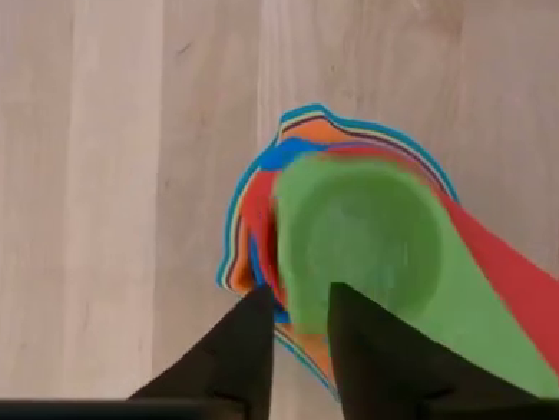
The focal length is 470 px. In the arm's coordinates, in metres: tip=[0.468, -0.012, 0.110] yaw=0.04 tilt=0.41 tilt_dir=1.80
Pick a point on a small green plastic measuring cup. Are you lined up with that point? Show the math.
Small green plastic measuring cup: at (369, 237)
Where the gripper would land: (305, 298)
Gap right in the picture ≈ 0.020 m
Gap up in the picture ≈ 0.018 m
Picture right, in the arm's axes = (cos(yaw), sin(yaw)) = (cos(0.04), sin(0.04)) = (0.999, 0.040)
Picture up, in the arm's axes = (-sin(yaw), cos(yaw)) = (-0.040, 0.999)
Move = gap right × picture right + gap up × picture up = 0.020 × (0.999, 0.040) + 0.018 × (-0.040, 0.999) = (0.019, 0.019) m
Target = tip + move = (0.468, -0.012) + (0.019, 0.019) = (0.487, 0.007) m
Length of the move = √(0.019² + 0.019²) = 0.027 m
Lined up (within 0.02 m)? 0.027 ≥ 0.02, so no
